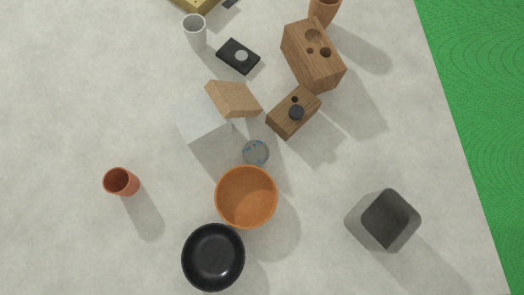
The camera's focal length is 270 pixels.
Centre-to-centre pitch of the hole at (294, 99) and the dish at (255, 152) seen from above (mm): 122 mm
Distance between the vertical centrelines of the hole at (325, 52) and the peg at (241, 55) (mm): 163 mm
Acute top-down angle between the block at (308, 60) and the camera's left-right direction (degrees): 67 degrees
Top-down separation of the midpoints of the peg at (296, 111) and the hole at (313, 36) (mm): 156 mm
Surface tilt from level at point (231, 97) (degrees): 47 degrees
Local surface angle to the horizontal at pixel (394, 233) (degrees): 89 degrees
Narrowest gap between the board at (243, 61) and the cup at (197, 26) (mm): 27 mm
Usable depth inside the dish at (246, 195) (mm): 26 mm
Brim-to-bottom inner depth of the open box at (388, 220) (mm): 70 mm
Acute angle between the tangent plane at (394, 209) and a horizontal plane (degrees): 88 degrees
